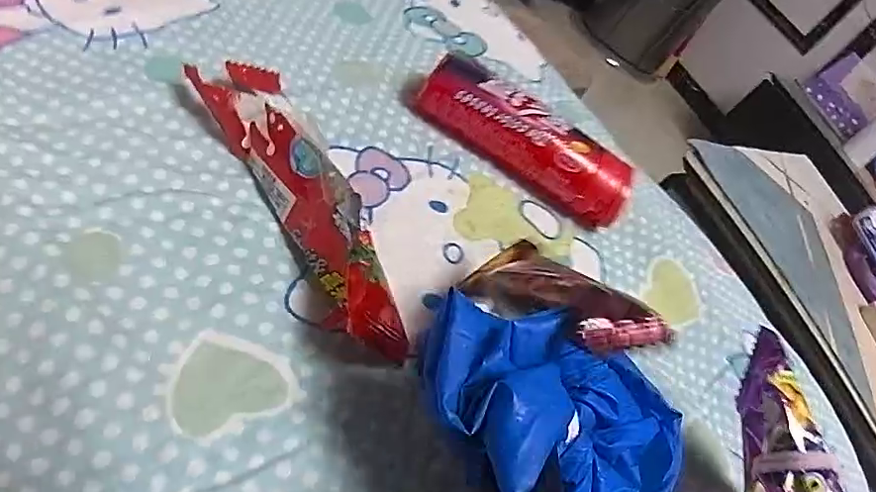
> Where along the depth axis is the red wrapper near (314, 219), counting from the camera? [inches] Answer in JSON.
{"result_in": 6.0}
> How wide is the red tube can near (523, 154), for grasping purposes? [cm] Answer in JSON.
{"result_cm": 3.2}
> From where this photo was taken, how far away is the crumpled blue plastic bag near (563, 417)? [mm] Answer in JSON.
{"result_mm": 123}
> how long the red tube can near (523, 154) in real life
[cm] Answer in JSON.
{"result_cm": 9.4}
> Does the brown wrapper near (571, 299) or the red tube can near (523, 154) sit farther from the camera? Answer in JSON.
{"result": "red tube can"}
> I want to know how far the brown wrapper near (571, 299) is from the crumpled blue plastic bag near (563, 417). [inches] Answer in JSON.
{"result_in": 1.5}
